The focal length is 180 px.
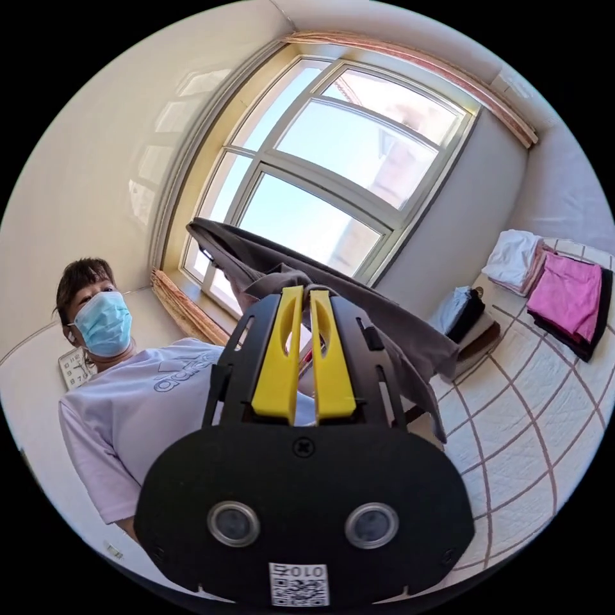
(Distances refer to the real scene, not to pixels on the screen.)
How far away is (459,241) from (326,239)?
3.201 ft

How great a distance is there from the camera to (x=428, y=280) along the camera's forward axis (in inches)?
36.29

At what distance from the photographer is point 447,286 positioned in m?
0.88

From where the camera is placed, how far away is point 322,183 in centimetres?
119.1

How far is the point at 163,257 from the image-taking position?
5.737ft

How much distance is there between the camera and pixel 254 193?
4.808 ft

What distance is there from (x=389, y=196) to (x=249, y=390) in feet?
4.95

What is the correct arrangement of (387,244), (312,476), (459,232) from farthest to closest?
1. (387,244)
2. (459,232)
3. (312,476)

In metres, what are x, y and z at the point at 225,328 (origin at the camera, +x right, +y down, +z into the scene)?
(-0.914, 0.164, 1.867)

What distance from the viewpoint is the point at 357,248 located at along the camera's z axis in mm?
1323

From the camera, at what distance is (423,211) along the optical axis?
82.3 centimetres

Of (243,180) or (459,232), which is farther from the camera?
(243,180)

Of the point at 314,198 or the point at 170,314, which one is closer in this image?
the point at 314,198

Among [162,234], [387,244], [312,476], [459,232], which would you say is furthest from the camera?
[162,234]

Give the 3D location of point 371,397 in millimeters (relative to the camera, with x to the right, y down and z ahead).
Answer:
(25, 32, 63)

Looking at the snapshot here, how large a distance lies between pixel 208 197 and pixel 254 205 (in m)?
0.69

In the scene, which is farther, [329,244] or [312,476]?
[329,244]

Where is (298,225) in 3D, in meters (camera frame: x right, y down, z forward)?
(-0.074, -0.762, 1.431)

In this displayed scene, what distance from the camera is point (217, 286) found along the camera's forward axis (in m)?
2.00

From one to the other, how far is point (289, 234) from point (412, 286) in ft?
3.58

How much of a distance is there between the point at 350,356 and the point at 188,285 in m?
2.51

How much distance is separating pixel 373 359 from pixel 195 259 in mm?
2614

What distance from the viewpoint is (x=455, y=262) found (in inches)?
32.52
